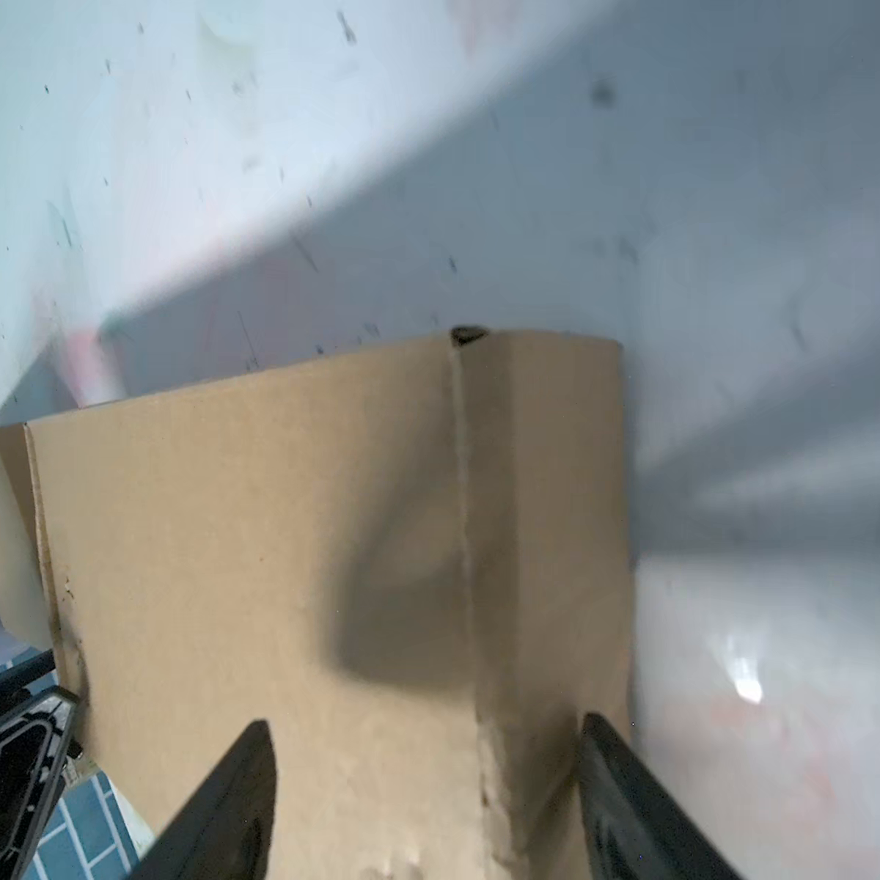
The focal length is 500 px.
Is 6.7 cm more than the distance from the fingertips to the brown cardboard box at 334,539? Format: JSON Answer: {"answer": true}
